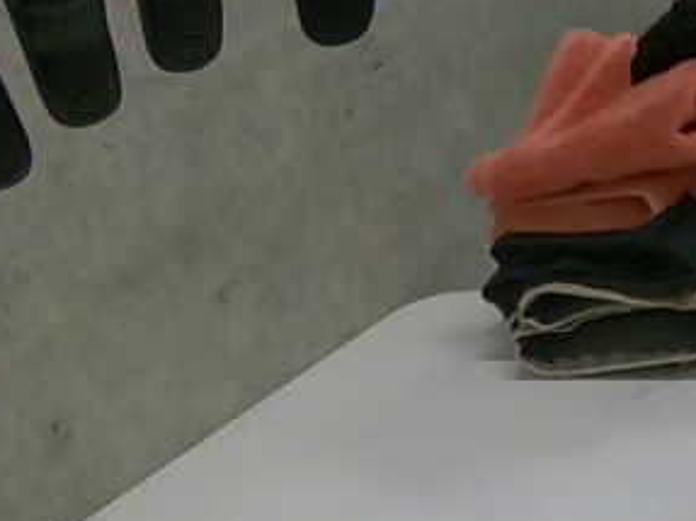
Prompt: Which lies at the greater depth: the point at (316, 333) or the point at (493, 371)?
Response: The point at (316, 333)

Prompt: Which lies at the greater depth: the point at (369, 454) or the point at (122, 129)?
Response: The point at (122, 129)

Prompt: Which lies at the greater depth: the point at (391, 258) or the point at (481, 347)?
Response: The point at (391, 258)

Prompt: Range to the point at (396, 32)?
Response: 107.0 cm

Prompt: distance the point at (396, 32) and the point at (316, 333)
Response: 34.9 cm

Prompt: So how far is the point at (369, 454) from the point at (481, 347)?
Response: 18.2 cm

